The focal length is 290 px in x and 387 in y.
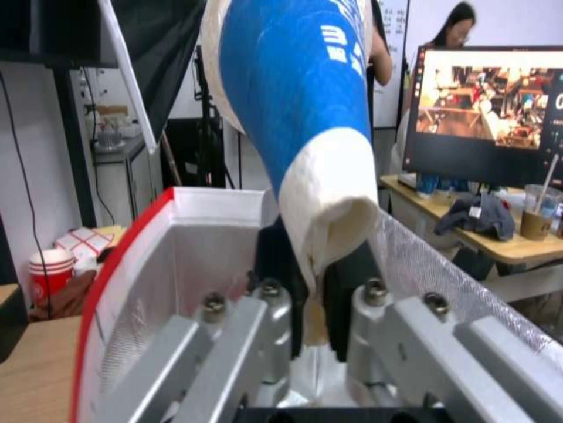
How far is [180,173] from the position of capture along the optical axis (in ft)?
8.133

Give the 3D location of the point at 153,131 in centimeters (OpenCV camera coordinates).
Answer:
(-47.9, -22.5, 104.8)

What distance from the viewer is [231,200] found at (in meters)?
0.287

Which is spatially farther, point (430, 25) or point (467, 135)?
point (430, 25)

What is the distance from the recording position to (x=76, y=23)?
87.6 centimetres

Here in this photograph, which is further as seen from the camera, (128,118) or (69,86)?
(128,118)

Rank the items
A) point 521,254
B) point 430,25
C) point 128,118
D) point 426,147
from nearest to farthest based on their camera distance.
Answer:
point 521,254, point 426,147, point 128,118, point 430,25

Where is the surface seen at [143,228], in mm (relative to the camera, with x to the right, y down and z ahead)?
(-117, 10, 237)

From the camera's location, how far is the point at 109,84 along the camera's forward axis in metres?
2.024

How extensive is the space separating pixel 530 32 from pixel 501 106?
2571 mm

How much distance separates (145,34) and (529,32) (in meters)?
3.414

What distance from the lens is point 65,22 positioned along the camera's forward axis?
0.821 meters

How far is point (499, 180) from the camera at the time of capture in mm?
1008

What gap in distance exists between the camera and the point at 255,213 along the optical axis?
286 millimetres

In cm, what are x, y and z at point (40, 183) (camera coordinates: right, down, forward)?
(-78.1, -7.2, 90.3)

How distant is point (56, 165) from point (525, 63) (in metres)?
1.623

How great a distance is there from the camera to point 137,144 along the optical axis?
5.720ft

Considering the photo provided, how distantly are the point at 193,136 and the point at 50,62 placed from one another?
5.444 ft

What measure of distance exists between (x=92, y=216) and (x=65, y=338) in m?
0.741

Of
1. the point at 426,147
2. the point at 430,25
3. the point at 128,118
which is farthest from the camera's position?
the point at 430,25

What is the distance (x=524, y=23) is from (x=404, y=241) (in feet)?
11.472

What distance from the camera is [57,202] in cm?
100.5
